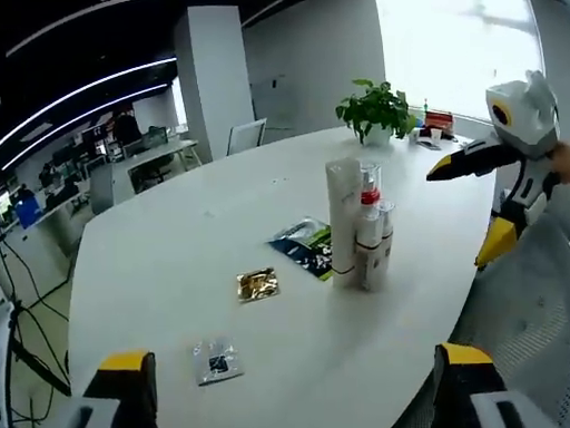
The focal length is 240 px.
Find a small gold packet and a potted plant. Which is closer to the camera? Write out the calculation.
Small gold packet: pixel (259, 284), depth ~ 36.5 cm
Potted plant: pixel (379, 114), depth ~ 88.4 cm
Compare the depths: 36.5 < 88.4
Answer: small gold packet
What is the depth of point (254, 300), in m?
0.340
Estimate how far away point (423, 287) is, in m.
0.315
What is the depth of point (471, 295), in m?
0.281
